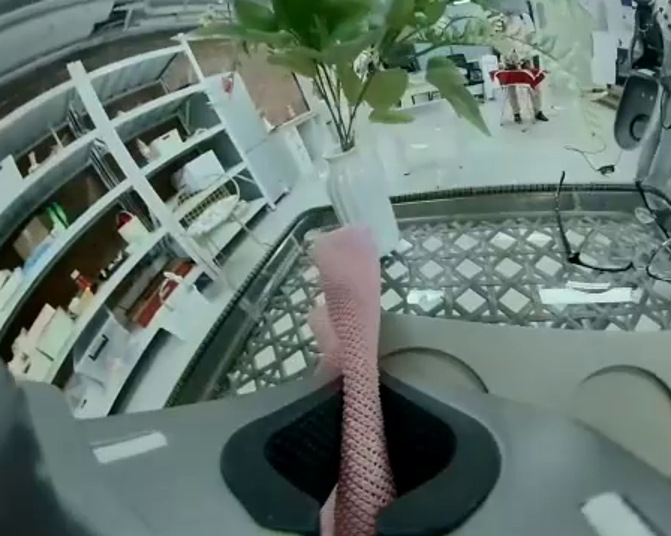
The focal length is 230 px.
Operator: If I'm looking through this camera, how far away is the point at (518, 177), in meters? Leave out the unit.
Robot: 1.246
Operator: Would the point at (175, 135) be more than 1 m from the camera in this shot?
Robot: Yes.
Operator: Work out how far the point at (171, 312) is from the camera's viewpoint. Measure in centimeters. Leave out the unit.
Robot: 146.1
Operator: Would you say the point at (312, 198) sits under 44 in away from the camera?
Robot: No.
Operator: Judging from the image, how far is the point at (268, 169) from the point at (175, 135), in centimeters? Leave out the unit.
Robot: 104.6
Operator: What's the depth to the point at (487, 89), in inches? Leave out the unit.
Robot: 110.6
